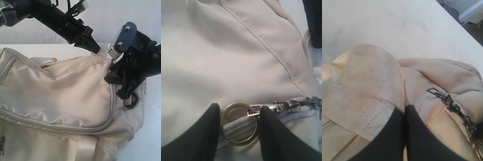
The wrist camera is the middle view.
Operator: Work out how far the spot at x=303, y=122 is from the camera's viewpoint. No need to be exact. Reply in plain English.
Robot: The spot at x=303, y=122 is at a depth of 13 centimetres.
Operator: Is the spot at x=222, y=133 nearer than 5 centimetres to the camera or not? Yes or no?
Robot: no
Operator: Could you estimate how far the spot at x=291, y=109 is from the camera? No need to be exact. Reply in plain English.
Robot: The range from the camera to the spot at x=291, y=109 is 13 centimetres.
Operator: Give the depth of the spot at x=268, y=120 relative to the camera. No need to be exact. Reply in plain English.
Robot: The range from the camera to the spot at x=268, y=120 is 10 centimetres.
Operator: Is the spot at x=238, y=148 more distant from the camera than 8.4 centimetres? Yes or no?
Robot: yes
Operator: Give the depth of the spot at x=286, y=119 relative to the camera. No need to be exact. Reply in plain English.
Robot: The distance between the lens and the spot at x=286, y=119 is 13 centimetres.
